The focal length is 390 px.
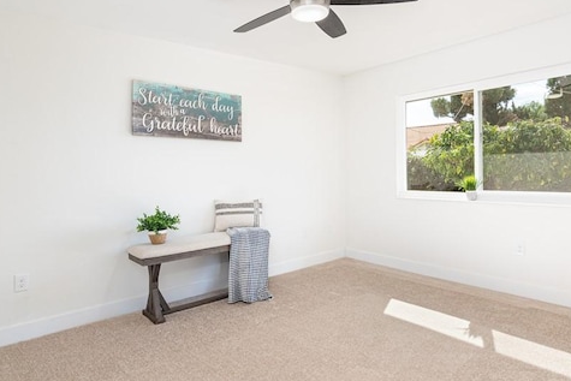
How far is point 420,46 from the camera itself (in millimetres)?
3791

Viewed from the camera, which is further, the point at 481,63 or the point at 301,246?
the point at 301,246

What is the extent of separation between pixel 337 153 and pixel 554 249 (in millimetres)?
2648

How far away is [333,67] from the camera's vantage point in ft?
15.2

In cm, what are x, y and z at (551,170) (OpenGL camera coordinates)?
(231, 18, -329)

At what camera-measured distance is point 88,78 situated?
322 centimetres

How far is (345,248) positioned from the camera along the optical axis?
519 cm

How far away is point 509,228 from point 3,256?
4087 millimetres

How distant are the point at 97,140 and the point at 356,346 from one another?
8.38 ft

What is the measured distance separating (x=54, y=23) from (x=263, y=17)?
5.72 ft

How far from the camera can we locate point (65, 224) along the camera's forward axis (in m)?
3.17

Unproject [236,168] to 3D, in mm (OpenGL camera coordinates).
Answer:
(-505, 233, -4125)

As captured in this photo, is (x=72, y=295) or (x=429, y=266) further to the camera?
(x=429, y=266)

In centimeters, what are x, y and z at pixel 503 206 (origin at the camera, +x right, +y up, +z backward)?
(202, -14, -356)

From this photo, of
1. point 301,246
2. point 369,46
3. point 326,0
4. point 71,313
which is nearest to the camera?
point 326,0

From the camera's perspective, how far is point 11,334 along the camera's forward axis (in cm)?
296

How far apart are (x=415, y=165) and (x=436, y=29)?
159cm

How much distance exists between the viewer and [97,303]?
3.33 meters

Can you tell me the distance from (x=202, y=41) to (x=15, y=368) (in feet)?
9.21

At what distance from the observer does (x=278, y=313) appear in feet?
10.8

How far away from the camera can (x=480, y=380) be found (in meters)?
2.19

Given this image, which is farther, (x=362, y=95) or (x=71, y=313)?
(x=362, y=95)

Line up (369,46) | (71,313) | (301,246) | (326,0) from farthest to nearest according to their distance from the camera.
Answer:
(301,246)
(369,46)
(71,313)
(326,0)
